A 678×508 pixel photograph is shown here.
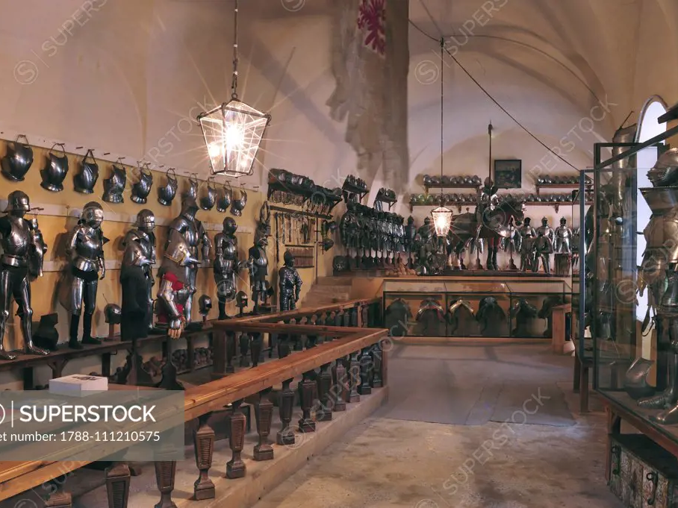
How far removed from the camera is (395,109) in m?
7.06

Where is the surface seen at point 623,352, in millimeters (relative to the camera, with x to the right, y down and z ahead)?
(1844, 639, 3918)

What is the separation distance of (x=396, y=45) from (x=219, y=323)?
3611 mm

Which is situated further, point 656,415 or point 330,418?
point 330,418

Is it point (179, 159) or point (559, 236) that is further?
point (559, 236)

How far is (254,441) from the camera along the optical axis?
12.9 feet

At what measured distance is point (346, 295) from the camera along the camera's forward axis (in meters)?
10.6

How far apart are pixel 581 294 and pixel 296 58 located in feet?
16.8

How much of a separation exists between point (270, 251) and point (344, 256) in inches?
129

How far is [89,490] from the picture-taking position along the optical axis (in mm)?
3136

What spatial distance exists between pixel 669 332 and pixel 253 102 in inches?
249

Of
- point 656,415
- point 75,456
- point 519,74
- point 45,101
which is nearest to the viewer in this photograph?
point 75,456

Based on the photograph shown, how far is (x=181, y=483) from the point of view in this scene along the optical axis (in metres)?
3.11

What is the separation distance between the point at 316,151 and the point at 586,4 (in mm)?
5265

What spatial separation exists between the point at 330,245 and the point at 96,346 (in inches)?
263

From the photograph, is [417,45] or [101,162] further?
[417,45]

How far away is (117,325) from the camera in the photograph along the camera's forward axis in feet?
21.5

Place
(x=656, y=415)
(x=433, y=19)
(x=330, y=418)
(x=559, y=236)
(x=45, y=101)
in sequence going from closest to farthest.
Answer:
(x=656, y=415) → (x=330, y=418) → (x=45, y=101) → (x=433, y=19) → (x=559, y=236)

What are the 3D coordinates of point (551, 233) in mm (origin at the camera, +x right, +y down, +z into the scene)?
(5331, -525, 15182)

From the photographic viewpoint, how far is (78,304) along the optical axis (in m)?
5.59

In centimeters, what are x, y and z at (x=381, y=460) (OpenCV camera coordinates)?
(28, 136, 399)

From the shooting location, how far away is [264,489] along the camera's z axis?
11.0 ft

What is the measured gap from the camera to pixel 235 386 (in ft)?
10.0
